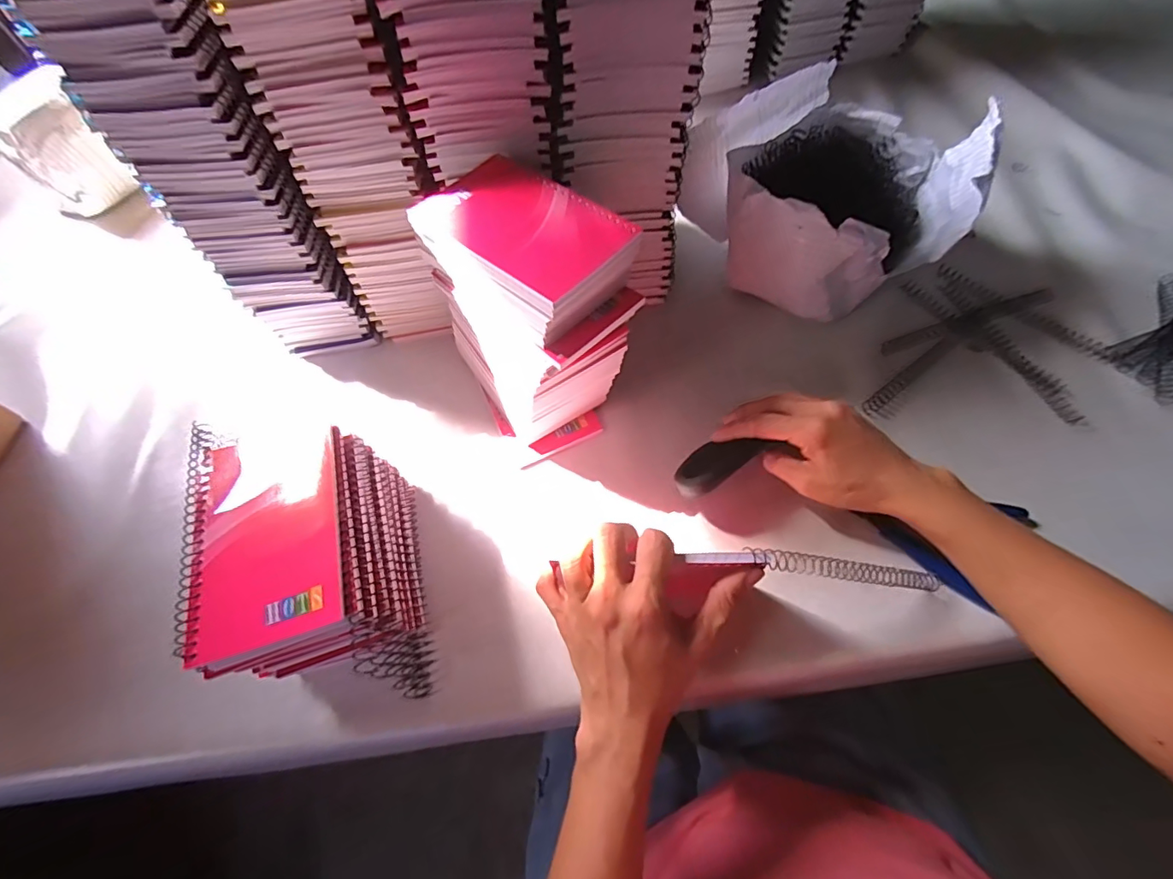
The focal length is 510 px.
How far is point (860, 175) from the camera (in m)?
0.413
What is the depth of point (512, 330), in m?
0.329
